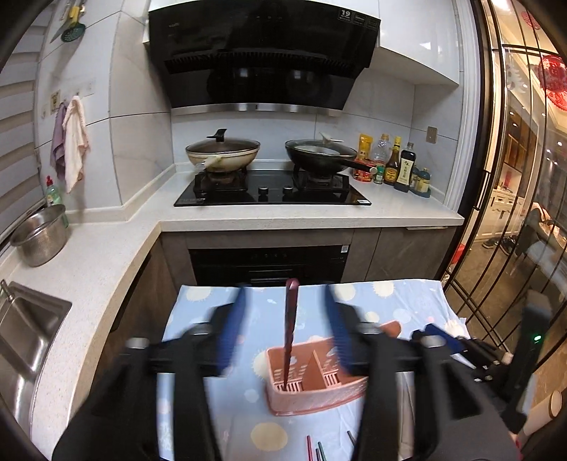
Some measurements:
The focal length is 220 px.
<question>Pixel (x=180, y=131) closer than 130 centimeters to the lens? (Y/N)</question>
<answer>Y</answer>
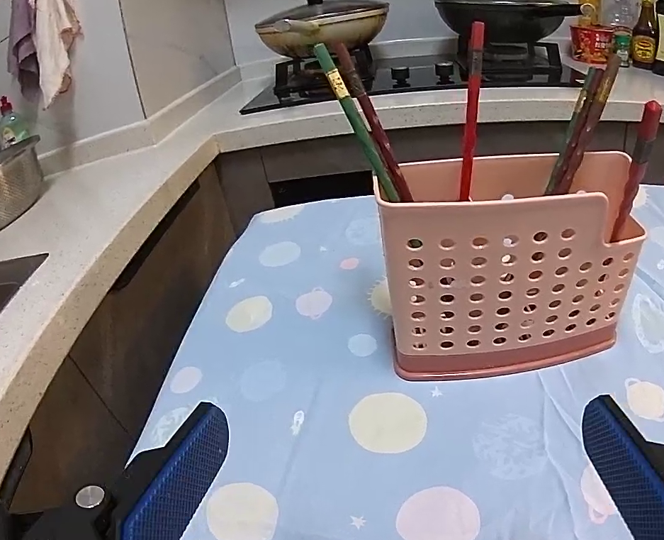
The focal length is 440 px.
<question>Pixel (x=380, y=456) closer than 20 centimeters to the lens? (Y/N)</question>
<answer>N</answer>
